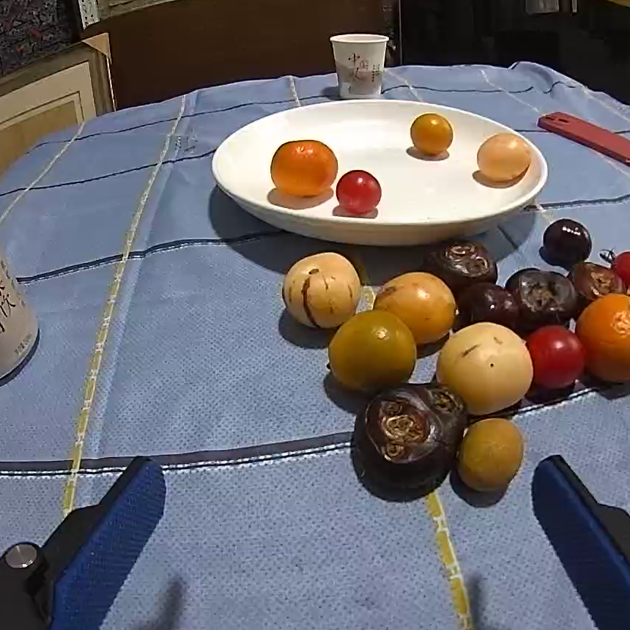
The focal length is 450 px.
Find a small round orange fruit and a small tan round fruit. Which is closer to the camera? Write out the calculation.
Small round orange fruit: at (302, 165), depth ≈ 28.9 cm
Small tan round fruit: at (323, 285), depth ≈ 21.3 cm
Depths: 21.3 < 28.9
Answer: small tan round fruit
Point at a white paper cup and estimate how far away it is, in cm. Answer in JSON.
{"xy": [360, 56], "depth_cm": 47.2}
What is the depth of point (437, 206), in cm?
30.8
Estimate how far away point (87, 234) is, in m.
0.32
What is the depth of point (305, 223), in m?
0.25
